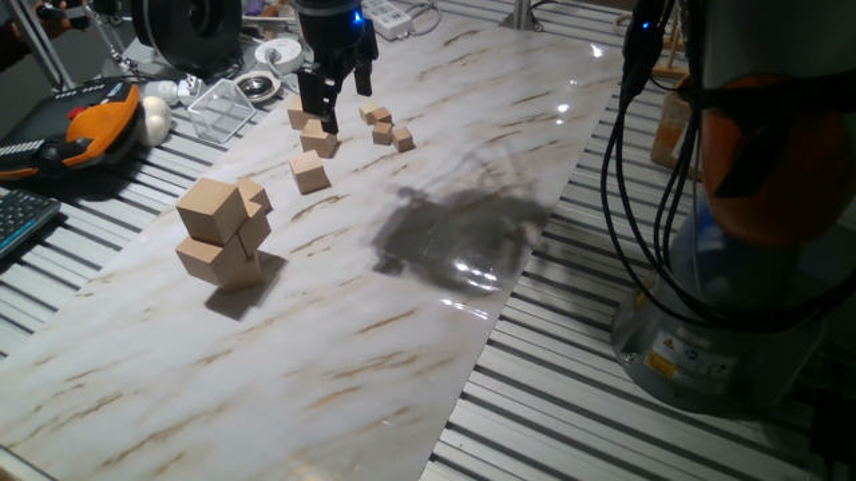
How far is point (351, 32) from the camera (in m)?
0.722
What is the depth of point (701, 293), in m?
0.666
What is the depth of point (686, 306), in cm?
68.2
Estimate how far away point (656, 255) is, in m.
0.726
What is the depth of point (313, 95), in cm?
74.1
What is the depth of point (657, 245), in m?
0.732
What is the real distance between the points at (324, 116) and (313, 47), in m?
0.088
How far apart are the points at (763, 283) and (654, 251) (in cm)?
12.3
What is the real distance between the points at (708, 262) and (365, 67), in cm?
48.9
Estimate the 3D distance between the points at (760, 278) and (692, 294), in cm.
6.9
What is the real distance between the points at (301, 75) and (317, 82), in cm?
2.1
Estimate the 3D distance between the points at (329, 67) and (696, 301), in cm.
50.2
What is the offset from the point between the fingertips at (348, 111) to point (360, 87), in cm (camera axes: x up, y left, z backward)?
3.7, -1.4, -1.8
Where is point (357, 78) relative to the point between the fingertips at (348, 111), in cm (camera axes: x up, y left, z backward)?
4.8, -1.2, -0.9
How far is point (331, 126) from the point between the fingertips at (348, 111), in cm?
5.2
